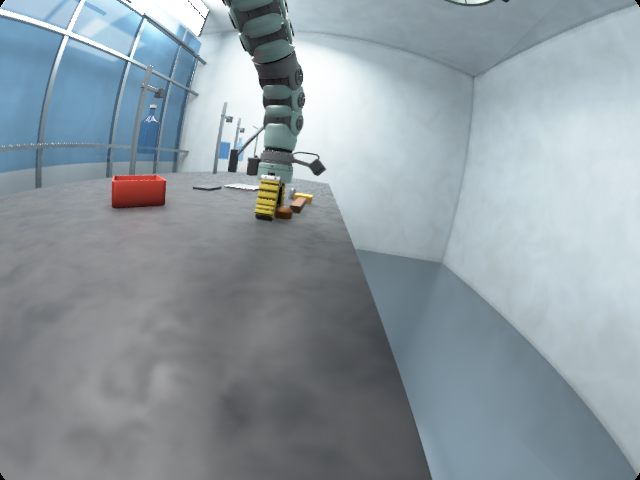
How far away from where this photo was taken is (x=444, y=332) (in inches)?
65.66

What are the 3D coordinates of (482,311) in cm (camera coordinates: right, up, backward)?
(174.4, -76.7, -207.0)

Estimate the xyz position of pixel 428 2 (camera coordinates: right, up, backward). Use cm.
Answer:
(118.0, 258.4, -146.7)

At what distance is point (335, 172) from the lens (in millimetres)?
3277

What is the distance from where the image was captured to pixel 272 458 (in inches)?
2.49

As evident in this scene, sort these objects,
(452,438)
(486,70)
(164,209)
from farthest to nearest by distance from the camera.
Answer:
(486,70) → (452,438) → (164,209)

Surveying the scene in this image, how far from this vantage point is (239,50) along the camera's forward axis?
9.014 feet

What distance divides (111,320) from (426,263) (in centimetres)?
378.6

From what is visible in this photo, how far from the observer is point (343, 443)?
0.245ft

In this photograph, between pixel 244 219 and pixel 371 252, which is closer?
pixel 244 219

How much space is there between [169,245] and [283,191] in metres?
0.298

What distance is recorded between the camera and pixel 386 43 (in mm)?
2628

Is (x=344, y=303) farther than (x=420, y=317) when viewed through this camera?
No

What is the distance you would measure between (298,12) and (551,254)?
4041mm

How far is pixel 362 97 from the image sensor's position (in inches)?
116.70

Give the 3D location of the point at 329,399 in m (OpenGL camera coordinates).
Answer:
(0.005, -0.078, -0.099)

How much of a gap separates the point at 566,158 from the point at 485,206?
1400 mm

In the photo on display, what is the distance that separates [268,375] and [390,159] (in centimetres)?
348.9

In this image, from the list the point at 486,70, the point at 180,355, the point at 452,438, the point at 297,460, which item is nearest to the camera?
the point at 297,460

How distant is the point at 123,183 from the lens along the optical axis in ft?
1.110

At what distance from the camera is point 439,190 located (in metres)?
3.298

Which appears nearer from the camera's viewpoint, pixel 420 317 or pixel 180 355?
pixel 180 355

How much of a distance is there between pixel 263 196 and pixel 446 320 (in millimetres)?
2059
